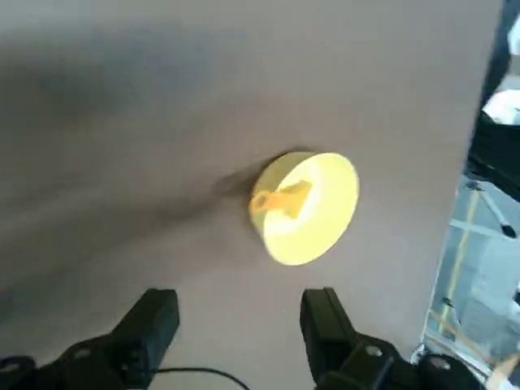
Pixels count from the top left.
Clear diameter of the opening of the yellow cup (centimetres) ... 11.1
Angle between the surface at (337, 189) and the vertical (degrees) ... 19
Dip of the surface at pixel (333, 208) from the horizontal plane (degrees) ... 69
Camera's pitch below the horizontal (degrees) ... 49
